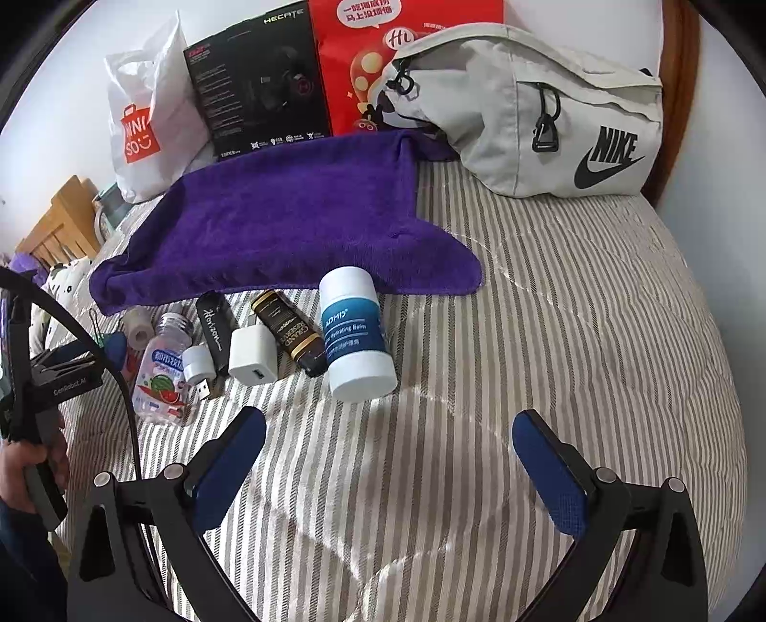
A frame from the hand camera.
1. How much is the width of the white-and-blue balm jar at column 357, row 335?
3.3cm
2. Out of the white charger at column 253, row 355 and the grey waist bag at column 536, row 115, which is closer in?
the white charger
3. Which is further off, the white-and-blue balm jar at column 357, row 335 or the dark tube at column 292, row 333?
the dark tube
